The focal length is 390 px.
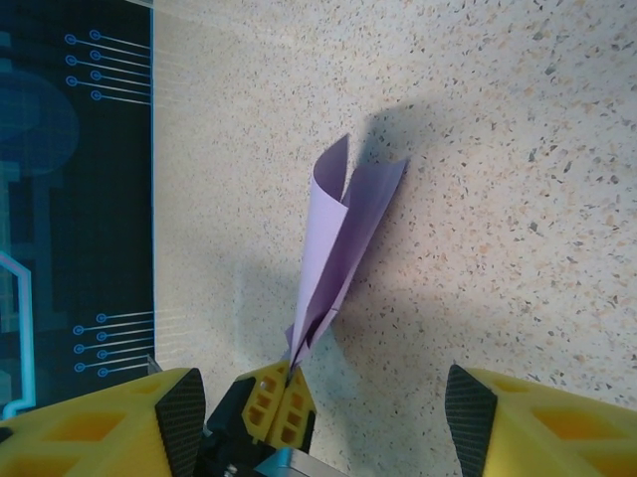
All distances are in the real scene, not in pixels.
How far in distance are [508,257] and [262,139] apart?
0.269m

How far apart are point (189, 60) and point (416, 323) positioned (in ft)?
1.685

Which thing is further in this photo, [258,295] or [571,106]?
[258,295]

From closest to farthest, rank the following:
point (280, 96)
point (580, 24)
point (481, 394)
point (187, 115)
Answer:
point (481, 394) < point (580, 24) < point (280, 96) < point (187, 115)

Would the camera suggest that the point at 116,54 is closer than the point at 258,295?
No

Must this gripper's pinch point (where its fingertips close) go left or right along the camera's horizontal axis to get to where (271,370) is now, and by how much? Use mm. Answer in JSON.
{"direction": "left", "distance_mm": 34}

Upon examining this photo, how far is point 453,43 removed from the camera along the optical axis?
0.205 m

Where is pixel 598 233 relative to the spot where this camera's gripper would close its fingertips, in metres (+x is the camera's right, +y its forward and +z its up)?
(0.109, 0.060, 0.038)

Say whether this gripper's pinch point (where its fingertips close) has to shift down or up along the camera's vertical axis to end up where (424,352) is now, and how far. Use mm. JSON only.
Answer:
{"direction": "down", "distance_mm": 29}

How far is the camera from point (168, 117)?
25.64 inches

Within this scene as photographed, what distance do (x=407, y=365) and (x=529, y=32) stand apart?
7.29 inches

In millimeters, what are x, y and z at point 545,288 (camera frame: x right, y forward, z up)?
(99, 170, -20)

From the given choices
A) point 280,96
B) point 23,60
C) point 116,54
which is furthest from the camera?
point 116,54

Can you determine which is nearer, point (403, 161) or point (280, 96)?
point (403, 161)

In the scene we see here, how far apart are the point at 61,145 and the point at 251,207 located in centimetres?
51.3

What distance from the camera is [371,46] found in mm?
255

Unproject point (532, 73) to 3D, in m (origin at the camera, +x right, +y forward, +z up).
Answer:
(0.095, 0.172, 0.076)

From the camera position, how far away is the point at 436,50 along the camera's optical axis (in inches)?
8.42

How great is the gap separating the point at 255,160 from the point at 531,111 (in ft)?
0.905

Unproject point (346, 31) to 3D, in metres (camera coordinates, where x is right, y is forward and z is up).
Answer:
(0.019, 0.275, 0.150)

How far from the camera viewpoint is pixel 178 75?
0.604 metres

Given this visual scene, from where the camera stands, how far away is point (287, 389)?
0.838 ft

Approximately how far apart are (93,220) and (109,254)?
2.88 inches

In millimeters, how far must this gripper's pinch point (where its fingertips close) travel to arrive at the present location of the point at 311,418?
179

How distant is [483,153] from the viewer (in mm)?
193

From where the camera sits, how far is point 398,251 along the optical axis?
9.49 inches

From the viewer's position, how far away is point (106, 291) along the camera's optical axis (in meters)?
0.757
